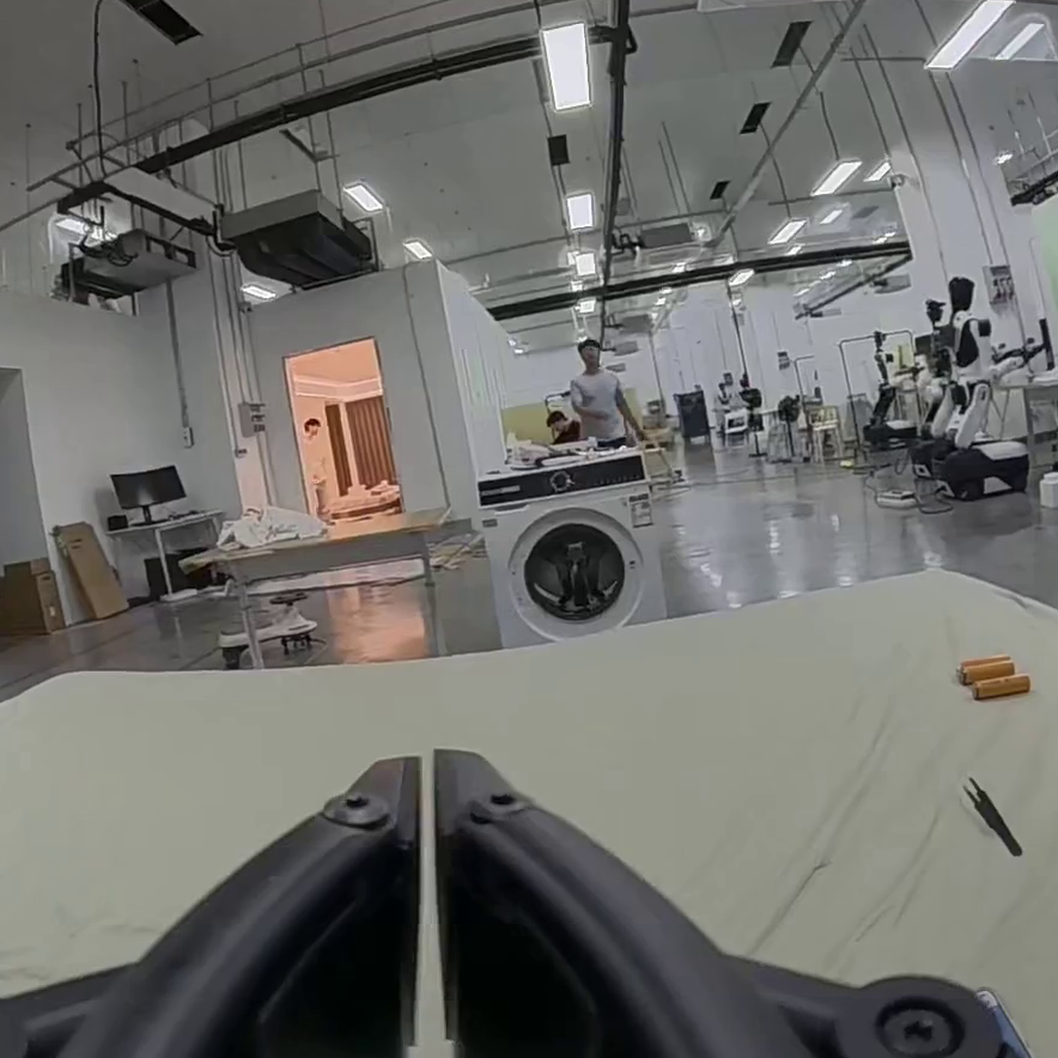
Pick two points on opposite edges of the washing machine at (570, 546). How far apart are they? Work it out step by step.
Physical size ≈ 56.7 cm
Edges: (490, 557), (652, 535)
Apparent size = √((652 - 490)² + (557 - 535)²) = 163 px
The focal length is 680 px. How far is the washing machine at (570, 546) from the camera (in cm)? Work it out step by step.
Distance from the camera = focal length · physical size / apparent size = 680 · 56.7 / 163 = 236.5 cm
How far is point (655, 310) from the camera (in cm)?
806.6
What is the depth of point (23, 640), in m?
4.985
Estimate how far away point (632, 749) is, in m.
0.750
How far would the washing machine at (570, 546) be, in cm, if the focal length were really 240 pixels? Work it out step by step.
Distance from the camera = focal length · physical size / apparent size = 240 · 56.7 / 163 = 83.5 cm
